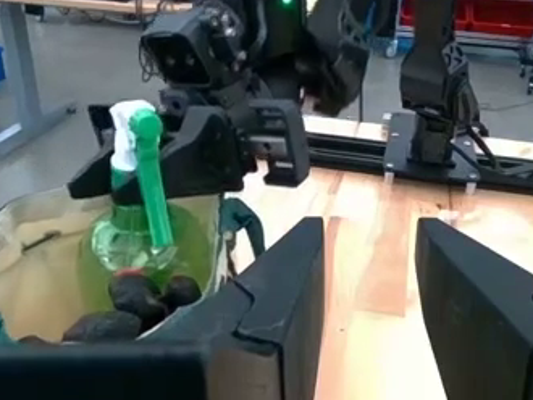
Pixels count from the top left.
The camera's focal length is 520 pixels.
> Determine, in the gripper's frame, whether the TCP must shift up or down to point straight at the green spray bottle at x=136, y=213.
down
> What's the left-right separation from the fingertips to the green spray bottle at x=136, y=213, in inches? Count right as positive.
-5
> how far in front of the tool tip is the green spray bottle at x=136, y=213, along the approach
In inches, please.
7
